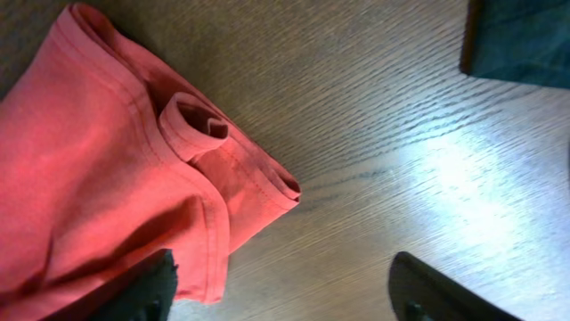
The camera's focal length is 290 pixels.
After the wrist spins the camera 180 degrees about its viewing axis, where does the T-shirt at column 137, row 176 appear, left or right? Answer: Right
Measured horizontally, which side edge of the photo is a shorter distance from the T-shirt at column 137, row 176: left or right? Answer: Left
